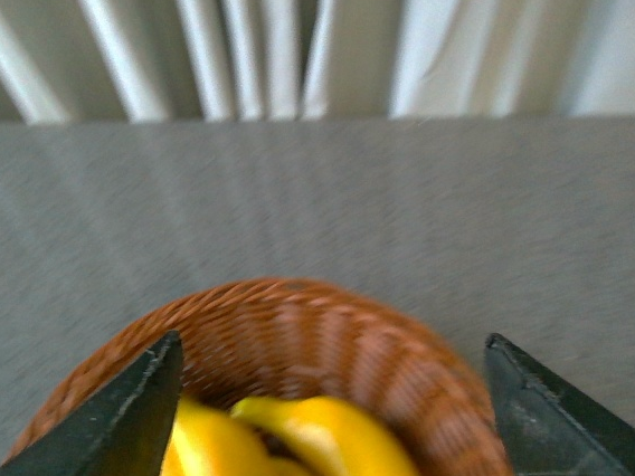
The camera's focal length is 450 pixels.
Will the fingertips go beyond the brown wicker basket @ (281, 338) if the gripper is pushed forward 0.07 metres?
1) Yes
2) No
2)
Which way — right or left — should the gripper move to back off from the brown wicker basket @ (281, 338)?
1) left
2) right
2)
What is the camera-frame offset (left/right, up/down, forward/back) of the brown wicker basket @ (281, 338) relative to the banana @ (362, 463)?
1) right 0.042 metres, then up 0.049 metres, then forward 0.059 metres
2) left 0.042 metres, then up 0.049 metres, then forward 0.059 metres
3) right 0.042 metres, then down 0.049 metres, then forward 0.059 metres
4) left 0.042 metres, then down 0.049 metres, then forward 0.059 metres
2)
